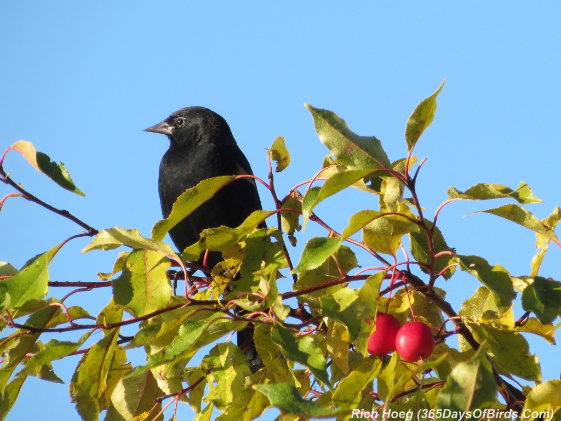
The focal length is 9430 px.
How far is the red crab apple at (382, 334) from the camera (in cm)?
532.4
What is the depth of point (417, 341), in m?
5.30
